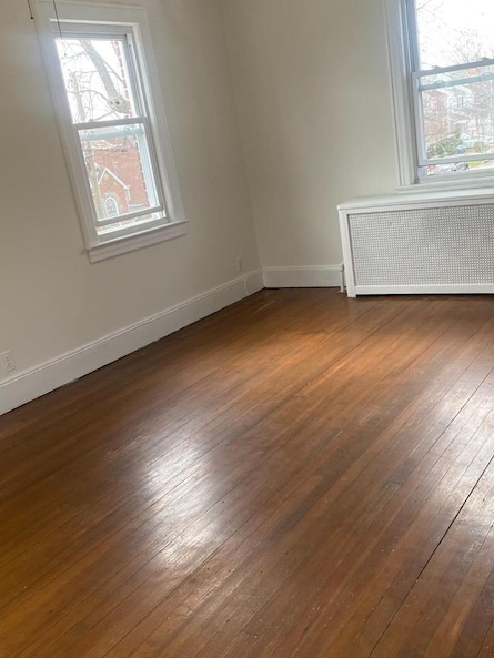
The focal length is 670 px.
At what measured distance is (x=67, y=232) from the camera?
4522 mm

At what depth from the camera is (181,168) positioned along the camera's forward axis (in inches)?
214

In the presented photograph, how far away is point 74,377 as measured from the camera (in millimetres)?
4554

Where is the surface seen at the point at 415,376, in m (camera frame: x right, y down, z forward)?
(0.93, 0.26, 3.61)

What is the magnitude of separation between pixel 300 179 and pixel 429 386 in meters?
2.95

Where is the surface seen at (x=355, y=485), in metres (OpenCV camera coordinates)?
(0.44, 0.63, 2.62)

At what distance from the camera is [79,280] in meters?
4.61

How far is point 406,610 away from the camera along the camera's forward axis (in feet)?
6.20

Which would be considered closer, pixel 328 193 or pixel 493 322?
pixel 493 322

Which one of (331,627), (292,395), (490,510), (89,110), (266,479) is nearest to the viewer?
(331,627)

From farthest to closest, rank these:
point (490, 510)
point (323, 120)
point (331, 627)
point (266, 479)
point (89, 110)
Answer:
1. point (323, 120)
2. point (89, 110)
3. point (266, 479)
4. point (490, 510)
5. point (331, 627)

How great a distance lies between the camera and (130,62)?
16.6 feet

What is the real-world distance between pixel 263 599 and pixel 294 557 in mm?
225

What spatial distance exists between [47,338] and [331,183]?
8.98 feet

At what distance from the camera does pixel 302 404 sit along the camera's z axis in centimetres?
351

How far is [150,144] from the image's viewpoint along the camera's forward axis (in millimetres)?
5195

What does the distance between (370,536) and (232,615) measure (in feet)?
1.86

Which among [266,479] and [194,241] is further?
[194,241]

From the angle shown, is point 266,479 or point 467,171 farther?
point 467,171

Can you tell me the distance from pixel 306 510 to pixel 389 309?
108 inches

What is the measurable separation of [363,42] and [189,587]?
176 inches

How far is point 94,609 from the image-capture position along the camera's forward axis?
2.15 metres

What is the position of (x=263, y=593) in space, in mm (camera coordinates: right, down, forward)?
(53, 839, 2082)
